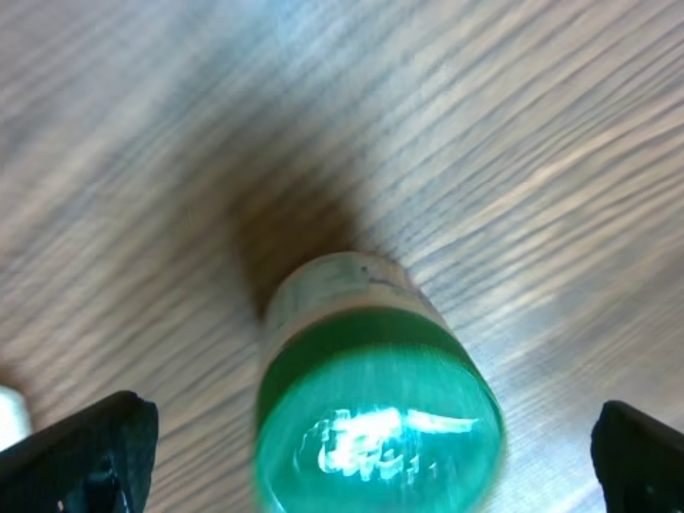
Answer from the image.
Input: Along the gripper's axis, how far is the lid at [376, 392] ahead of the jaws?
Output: 1.3 cm
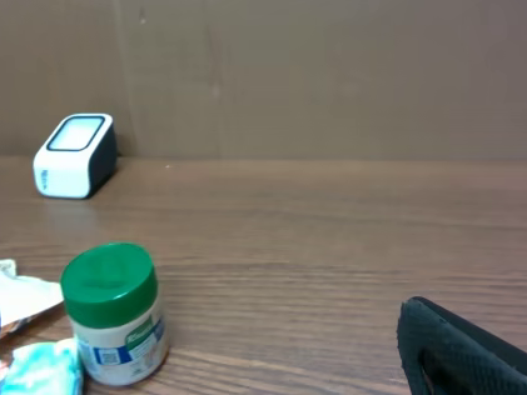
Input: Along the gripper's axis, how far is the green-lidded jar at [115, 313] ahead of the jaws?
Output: 12.8 cm
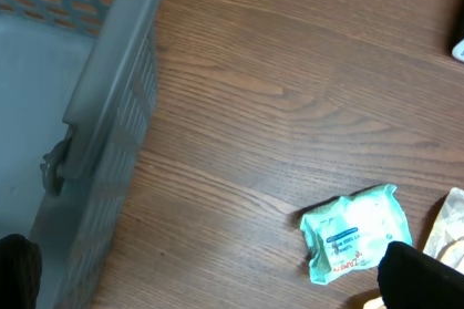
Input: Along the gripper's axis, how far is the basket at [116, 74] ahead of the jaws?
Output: 8.5 cm
